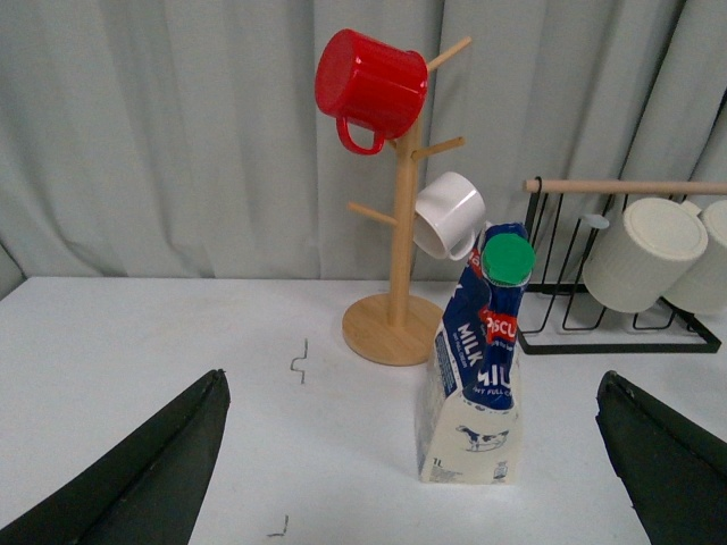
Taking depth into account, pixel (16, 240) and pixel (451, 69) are 57.1 cm apart.
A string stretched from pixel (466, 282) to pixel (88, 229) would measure 48.3 cm.
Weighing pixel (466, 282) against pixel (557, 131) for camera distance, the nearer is pixel (466, 282).
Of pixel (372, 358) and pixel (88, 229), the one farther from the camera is pixel (88, 229).
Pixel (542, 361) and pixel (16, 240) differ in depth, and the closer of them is pixel (542, 361).
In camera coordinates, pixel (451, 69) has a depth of 45.1 cm.
